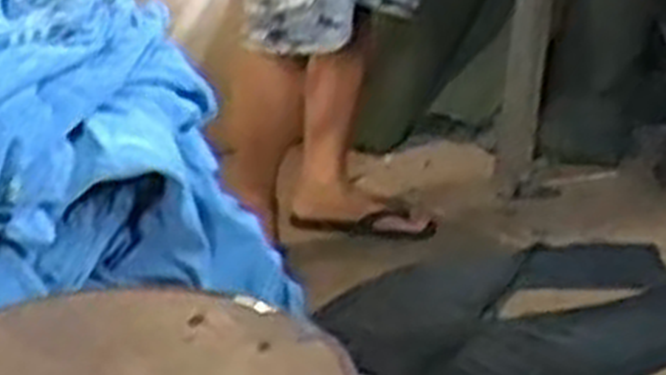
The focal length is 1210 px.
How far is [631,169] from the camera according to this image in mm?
2257

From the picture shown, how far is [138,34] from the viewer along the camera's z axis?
48.82 inches

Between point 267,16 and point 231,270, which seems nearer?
point 231,270

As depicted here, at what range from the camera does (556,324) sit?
68.40 inches

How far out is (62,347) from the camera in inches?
35.86

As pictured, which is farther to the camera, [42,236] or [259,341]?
[42,236]

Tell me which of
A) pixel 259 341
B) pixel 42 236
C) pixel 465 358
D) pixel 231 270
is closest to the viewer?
pixel 259 341

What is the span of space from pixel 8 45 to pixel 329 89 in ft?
3.01

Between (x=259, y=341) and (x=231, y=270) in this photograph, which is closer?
(x=259, y=341)

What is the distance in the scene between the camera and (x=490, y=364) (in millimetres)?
1682

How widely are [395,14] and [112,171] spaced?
1006mm

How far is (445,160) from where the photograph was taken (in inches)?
94.50

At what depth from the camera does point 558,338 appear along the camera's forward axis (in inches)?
67.42

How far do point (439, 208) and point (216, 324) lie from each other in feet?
4.46

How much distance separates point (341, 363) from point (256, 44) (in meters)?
1.01

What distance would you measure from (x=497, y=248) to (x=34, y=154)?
3.889ft

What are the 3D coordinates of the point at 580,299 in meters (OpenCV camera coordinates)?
(0.377, 0.173, 1.878)

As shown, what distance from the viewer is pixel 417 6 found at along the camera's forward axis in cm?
201.0

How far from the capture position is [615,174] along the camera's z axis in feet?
7.41

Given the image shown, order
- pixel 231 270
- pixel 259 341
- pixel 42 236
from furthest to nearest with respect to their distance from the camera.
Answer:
pixel 231 270, pixel 42 236, pixel 259 341

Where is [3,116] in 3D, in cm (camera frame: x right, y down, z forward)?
(-28.7, -6.2, 104.1)

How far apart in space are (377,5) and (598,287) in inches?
22.50

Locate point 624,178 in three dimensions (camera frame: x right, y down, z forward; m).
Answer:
(0.524, -0.014, 2.229)
